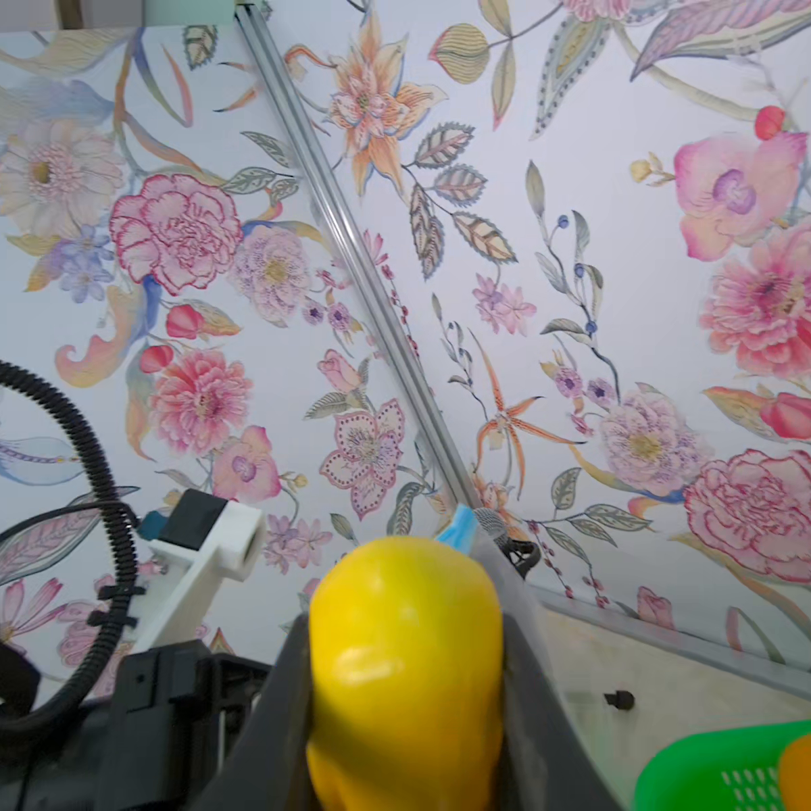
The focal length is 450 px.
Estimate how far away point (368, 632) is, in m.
0.07
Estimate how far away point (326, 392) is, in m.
0.70
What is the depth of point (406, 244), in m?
0.65
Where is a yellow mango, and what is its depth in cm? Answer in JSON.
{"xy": [405, 615], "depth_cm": 7.4}
